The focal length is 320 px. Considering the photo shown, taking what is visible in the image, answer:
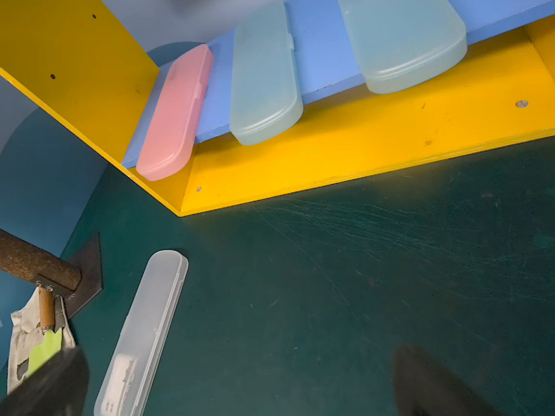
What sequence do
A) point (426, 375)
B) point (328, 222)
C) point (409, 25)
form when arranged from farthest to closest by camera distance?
point (328, 222) → point (409, 25) → point (426, 375)

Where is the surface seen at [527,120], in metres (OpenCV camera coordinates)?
(0.250, -0.085, 0.367)

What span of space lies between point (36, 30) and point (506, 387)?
56.8 cm

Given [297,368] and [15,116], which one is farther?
[15,116]

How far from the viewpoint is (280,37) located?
0.38m

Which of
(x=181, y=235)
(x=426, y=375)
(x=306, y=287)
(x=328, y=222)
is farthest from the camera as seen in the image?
(x=181, y=235)

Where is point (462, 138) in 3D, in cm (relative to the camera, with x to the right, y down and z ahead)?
(20.1, -7.4, 38.9)

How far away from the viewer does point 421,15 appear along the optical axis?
0.28 m

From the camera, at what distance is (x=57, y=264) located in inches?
21.81

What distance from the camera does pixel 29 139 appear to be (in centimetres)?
65.3

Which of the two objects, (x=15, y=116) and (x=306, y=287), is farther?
(x=15, y=116)

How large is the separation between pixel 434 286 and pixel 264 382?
0.632 ft

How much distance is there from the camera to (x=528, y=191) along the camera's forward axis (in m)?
0.34

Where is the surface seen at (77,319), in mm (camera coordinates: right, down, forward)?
(-358, 186, 546)

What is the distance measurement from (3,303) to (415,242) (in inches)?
30.37

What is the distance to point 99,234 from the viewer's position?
0.65 meters

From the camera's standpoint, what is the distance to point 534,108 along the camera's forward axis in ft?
1.21

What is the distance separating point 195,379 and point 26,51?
1.355ft

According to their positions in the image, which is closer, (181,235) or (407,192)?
(407,192)

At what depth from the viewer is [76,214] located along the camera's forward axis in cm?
74.0

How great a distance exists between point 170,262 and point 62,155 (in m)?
0.46

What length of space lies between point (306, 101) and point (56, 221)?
0.67 metres

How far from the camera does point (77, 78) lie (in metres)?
0.39
